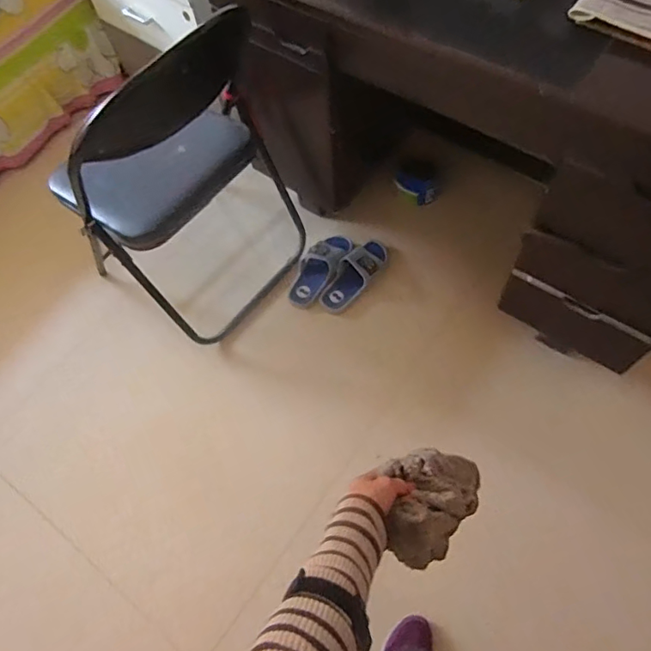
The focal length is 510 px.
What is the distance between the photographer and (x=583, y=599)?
4.013ft

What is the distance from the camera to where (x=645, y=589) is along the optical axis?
1.19 metres

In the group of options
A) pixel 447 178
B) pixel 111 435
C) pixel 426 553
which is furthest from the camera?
pixel 447 178

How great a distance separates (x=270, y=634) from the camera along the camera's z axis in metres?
0.38

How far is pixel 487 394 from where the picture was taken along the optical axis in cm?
137.8

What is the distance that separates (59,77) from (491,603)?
2.03 m

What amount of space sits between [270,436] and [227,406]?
5.51 inches

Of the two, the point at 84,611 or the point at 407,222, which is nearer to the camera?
the point at 84,611

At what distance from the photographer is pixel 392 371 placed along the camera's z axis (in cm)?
141.2

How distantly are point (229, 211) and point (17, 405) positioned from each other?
82.8cm

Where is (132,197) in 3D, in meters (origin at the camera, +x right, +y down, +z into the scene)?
(-0.457, -0.305, 1.218)

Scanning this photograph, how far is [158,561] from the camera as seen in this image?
1175 mm

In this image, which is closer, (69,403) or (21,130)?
(69,403)

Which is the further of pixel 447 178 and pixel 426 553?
pixel 447 178

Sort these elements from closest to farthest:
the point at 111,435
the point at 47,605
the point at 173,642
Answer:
1. the point at 173,642
2. the point at 47,605
3. the point at 111,435

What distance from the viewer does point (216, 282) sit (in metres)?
1.65

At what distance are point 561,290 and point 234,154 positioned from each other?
0.79 m

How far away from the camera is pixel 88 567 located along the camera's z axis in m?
1.18

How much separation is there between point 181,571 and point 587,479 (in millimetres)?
989

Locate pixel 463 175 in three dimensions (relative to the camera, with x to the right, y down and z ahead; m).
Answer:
(0.417, -0.453, 1.552)

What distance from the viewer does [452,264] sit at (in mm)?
1503

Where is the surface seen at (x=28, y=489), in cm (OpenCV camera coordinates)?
(-73.2, 40.4, 126.7)

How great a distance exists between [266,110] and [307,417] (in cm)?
79.4
